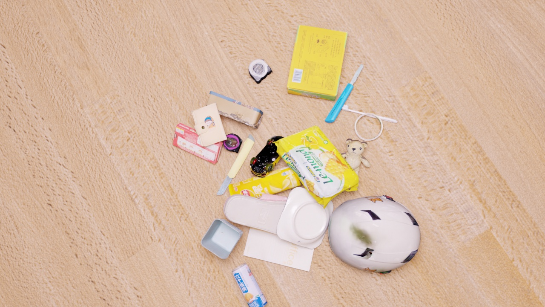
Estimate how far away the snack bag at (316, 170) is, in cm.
114.1
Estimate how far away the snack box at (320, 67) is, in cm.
122.2
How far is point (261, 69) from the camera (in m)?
1.234
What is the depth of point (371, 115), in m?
1.202
